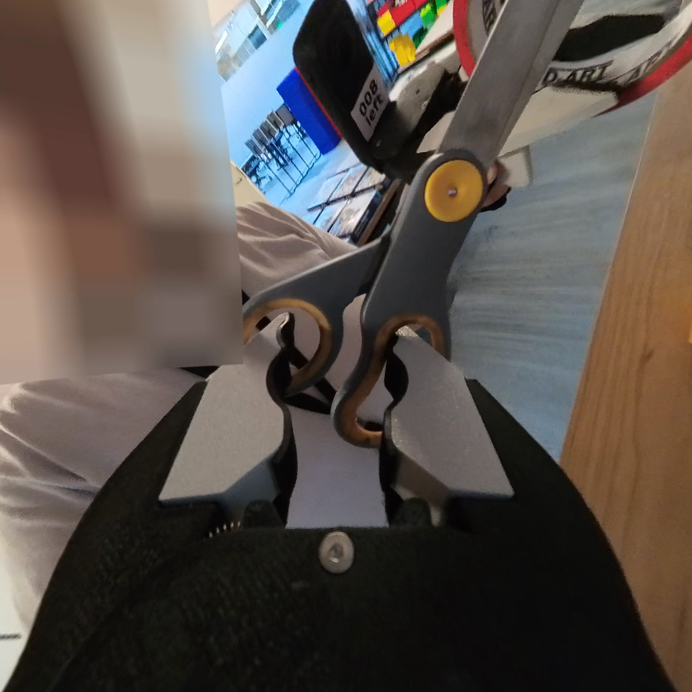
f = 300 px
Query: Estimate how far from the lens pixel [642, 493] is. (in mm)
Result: About 178 millimetres from the camera.
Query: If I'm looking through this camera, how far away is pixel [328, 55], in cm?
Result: About 19.1 centimetres.
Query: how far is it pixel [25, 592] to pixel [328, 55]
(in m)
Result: Straight line: 0.424 metres.
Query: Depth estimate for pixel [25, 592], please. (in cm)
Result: It's about 21.6 centimetres away.
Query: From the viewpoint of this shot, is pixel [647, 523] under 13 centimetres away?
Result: No
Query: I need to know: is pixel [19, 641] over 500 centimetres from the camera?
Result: No
